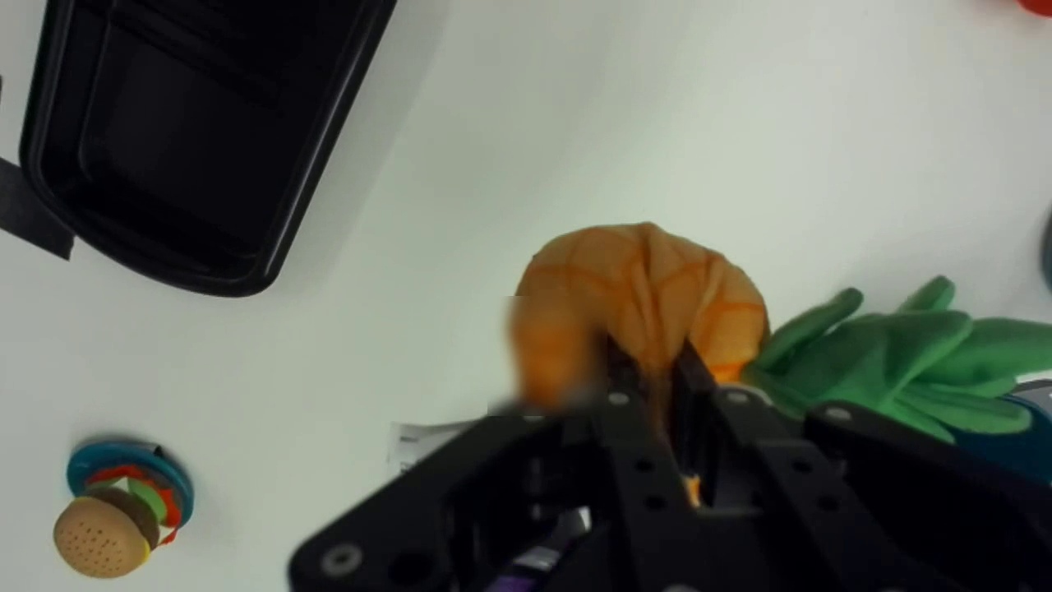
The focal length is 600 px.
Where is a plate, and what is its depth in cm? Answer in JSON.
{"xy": [188, 156], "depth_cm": 36.4}
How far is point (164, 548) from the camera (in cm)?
53.0
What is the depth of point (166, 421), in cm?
46.3
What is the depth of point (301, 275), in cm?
40.3
